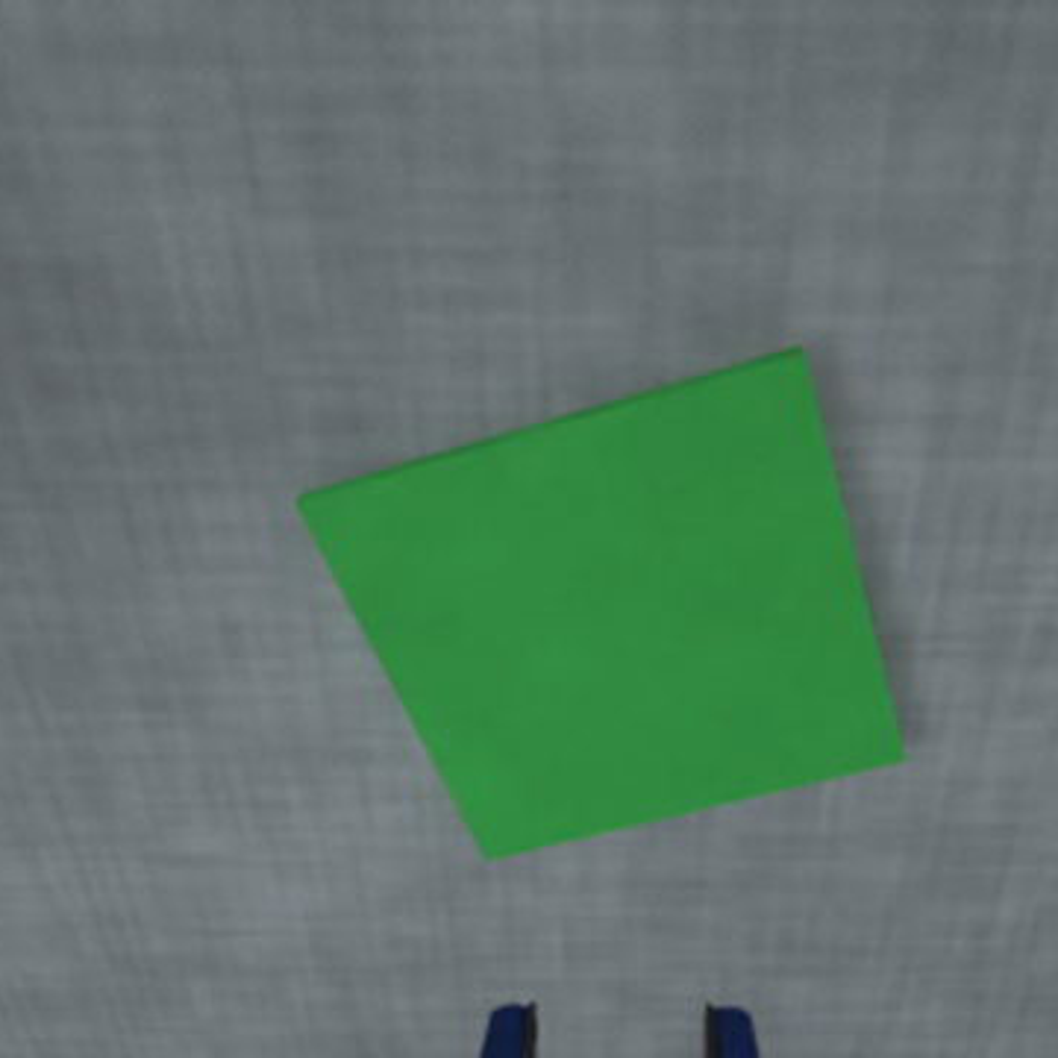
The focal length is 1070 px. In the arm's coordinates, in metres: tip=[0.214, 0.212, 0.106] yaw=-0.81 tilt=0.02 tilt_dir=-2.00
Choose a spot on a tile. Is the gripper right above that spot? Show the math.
Tile: pixel (621, 606)
Going straight down, the gripper lands at: (623, 556)
Error right in the image ~ 0.000 m
Error up in the image ~ -0.012 m
Image right, in the arm's axes = (cos(yaw), sin(yaw)) = (cos(-0.81), sin(-0.81)) = (0.689, -0.724)
Image up, in the arm's axes = (-sin(yaw), cos(yaw)) = (0.724, 0.689)
Move = error right * image right + error up * image up = 0.000 * (0.689, -0.724) + (-0.012) * (0.724, 0.689) = (-0.009, -0.008) m
Goal = tip + move = (0.214, 0.212) + (-0.009, -0.008) = (0.205, 0.204) m
Length of the move = sqrt((-0.009)**2 + (-0.008)**2) = 0.012 m
Lined up (within 0.02 m)? 0.012 < 0.02, so yes
